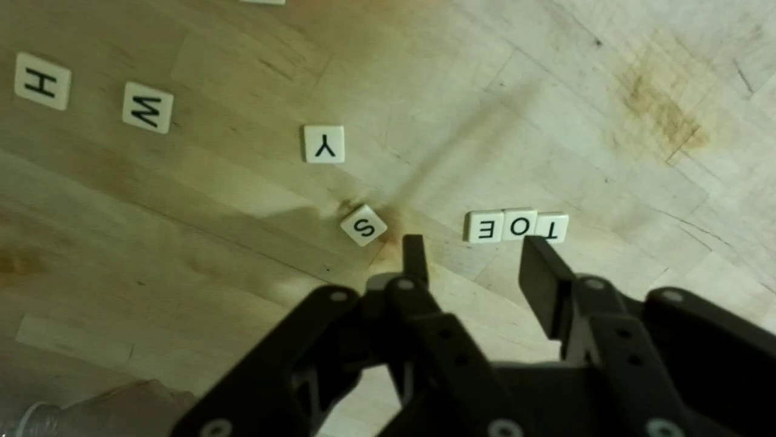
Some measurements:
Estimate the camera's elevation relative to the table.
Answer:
The camera is at 21.0 cm.
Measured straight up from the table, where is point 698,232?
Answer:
It's 0.0 cm up.
